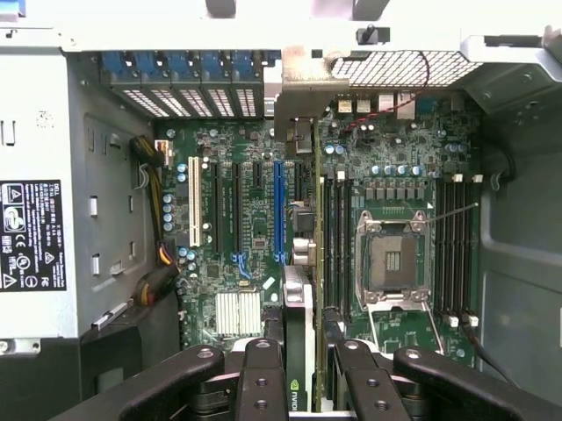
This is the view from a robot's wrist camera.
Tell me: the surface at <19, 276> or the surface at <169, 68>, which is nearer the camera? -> surface at <19, 276>
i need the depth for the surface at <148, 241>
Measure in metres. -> 0.323
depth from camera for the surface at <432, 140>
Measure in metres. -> 0.347
